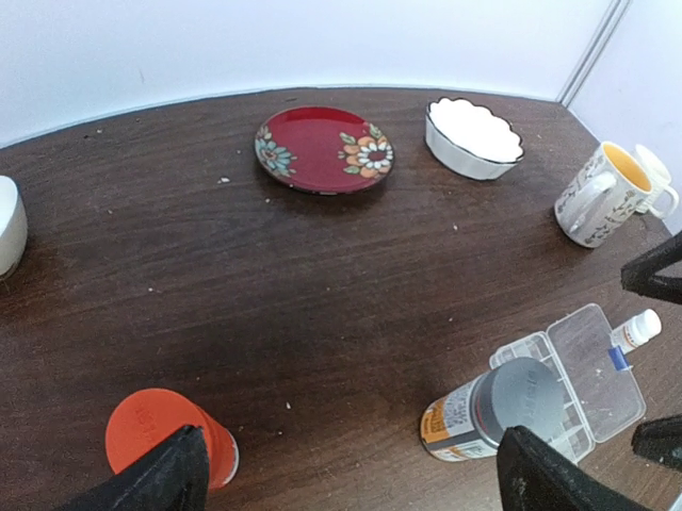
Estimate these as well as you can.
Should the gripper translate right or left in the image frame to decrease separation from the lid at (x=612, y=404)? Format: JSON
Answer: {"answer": "right"}
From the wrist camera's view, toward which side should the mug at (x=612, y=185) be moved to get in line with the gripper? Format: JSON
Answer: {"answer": "left"}
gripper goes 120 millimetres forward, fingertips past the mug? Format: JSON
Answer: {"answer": false}
